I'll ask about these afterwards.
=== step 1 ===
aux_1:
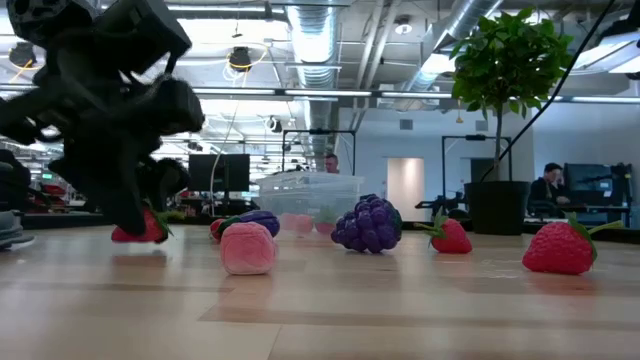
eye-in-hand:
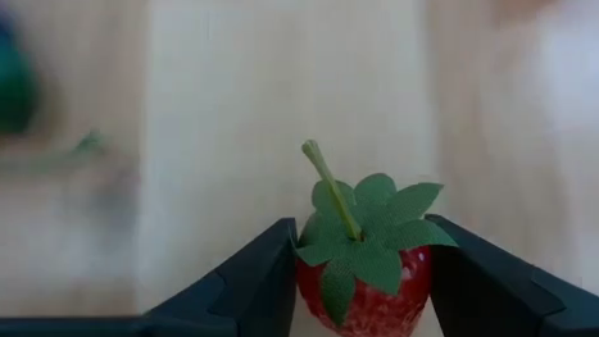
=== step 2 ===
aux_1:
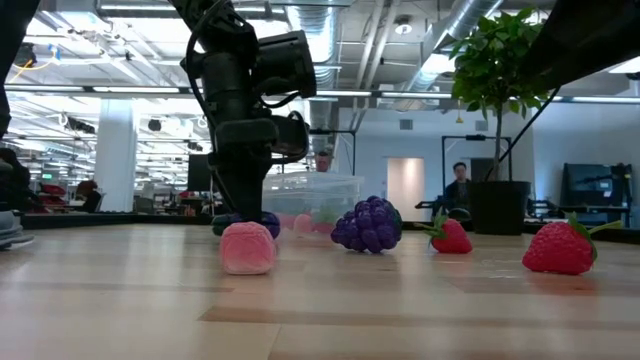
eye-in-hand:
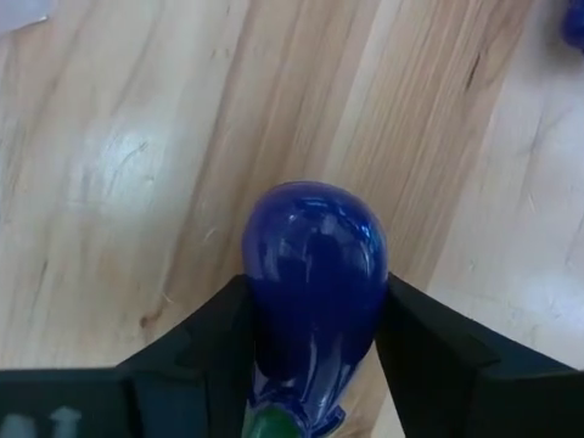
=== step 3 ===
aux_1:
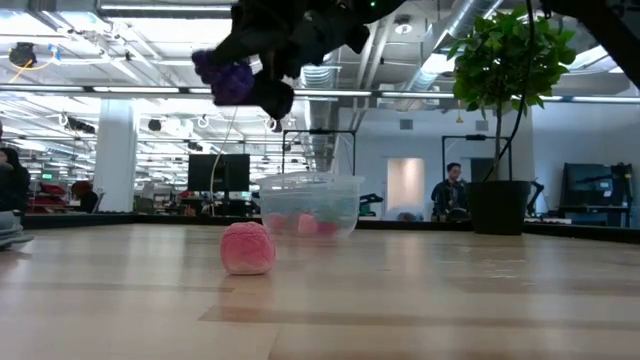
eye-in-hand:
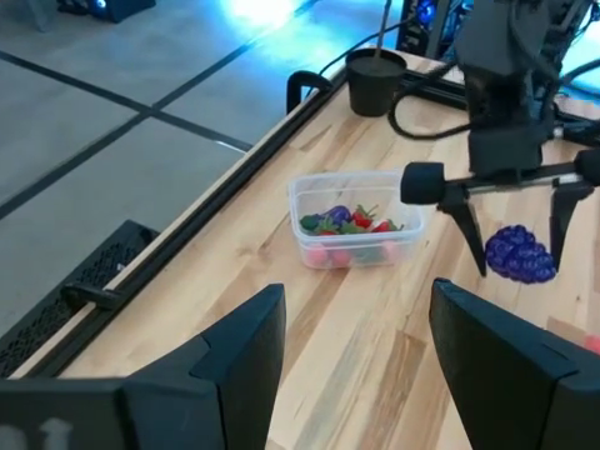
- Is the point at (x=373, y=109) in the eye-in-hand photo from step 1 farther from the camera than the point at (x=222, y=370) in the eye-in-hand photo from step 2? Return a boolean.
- true
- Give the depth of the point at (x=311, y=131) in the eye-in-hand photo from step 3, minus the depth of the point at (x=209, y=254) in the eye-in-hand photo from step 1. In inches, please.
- 26.9in
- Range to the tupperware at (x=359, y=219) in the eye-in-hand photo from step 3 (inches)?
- 23.5in
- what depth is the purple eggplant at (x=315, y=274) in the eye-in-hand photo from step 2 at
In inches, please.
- 3.5in
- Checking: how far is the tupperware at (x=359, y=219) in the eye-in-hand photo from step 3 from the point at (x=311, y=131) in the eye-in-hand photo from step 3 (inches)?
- 10.8in
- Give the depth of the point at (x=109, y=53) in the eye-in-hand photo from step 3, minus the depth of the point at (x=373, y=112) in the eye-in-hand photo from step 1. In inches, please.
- 107.3in
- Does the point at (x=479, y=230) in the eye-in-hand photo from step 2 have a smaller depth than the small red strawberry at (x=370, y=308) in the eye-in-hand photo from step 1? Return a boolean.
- false
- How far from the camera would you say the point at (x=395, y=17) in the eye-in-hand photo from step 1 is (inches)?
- 5.5in
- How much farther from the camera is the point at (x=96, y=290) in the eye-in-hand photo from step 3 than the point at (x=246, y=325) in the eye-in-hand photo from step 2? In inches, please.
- 16.7in
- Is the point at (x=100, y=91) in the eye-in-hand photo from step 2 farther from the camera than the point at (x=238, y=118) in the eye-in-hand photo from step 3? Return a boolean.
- false
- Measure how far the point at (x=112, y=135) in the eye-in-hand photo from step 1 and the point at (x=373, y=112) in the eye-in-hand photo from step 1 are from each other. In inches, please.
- 3.0in
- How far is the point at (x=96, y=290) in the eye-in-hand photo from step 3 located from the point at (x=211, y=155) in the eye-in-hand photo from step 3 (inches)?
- 64.3in
